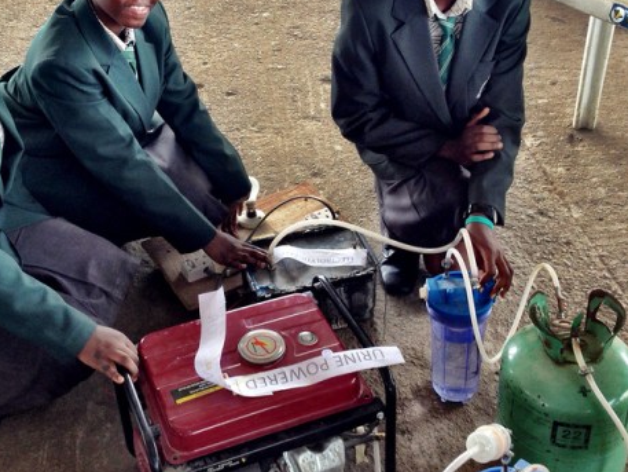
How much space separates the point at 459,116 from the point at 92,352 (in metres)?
1.15

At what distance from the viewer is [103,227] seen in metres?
2.57

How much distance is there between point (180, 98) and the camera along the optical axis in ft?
8.61

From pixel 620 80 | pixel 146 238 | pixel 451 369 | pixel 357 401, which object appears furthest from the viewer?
pixel 620 80

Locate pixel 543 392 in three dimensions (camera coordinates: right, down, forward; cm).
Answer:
(45, 31, 184)

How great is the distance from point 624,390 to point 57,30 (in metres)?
1.52

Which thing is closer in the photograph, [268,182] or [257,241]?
[257,241]

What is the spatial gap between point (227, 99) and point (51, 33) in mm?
1405

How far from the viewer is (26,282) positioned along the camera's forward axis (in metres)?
1.92

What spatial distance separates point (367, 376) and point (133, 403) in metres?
0.84

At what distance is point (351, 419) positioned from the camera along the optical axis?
1.75 m

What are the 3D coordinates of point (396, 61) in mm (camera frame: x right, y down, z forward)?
(207, -440, 2323)

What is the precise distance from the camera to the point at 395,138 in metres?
2.41

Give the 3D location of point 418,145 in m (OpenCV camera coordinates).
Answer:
(0.27, -0.24, 2.42)

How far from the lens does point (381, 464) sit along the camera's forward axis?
6.53ft

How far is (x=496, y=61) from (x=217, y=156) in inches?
32.8

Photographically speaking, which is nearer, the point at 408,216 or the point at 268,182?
the point at 408,216

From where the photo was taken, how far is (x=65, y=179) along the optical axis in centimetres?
248

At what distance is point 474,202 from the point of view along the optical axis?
2335 millimetres

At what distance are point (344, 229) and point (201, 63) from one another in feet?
5.08

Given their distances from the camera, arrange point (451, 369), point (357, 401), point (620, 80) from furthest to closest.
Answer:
point (620, 80)
point (451, 369)
point (357, 401)

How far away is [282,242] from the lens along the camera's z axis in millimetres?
2548
